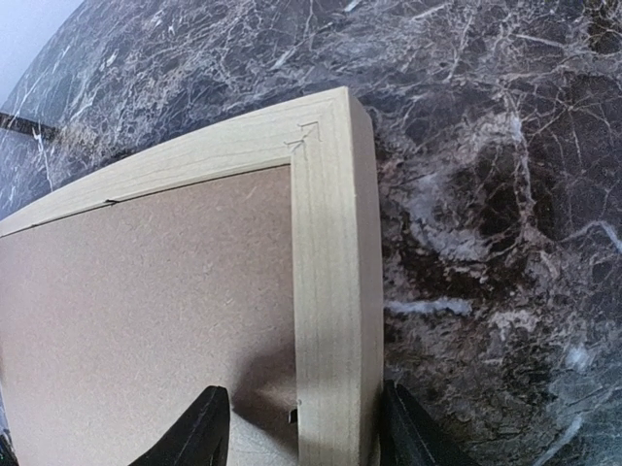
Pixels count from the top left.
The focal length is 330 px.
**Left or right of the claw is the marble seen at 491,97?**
right

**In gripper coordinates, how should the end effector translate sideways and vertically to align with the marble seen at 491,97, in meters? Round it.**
0.06 right and 0.09 up

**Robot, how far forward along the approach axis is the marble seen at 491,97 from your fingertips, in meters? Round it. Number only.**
0.04

